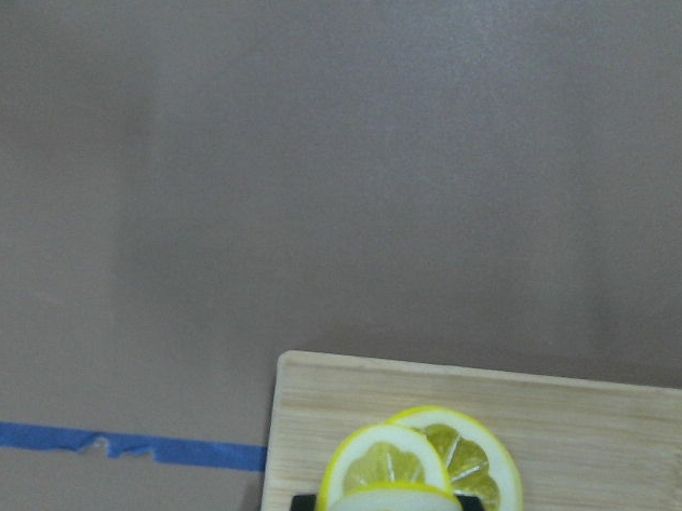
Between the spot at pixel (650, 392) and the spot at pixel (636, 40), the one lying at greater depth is the spot at pixel (636, 40).
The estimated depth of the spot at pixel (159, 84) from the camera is 227mm.
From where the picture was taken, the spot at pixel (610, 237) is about 215mm away.
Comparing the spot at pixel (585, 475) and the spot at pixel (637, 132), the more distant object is the spot at pixel (637, 132).
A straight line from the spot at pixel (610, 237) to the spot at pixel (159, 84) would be 211mm long.
